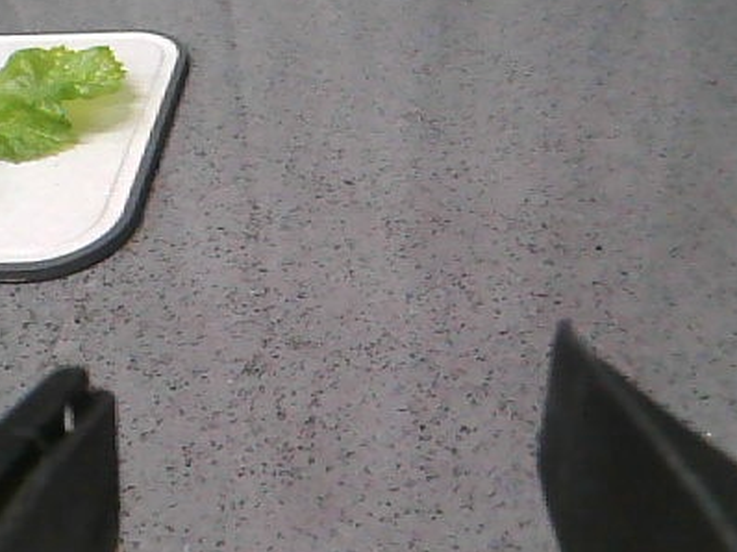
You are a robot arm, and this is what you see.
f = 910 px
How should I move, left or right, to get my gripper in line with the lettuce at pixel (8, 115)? left
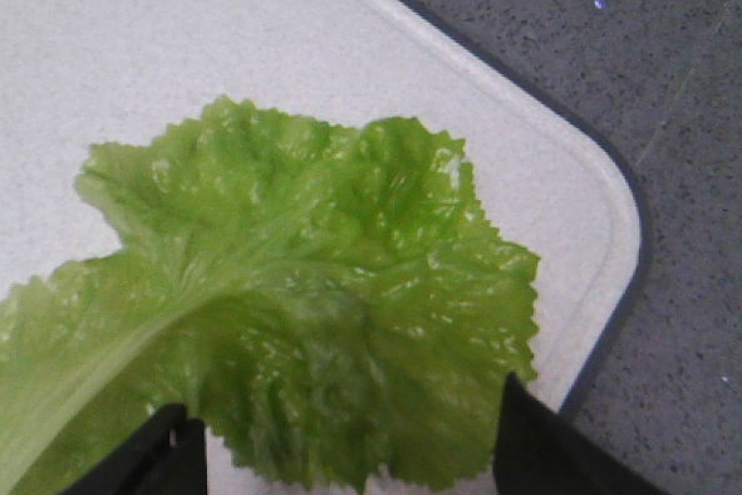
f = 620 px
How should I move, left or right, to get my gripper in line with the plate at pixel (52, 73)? left
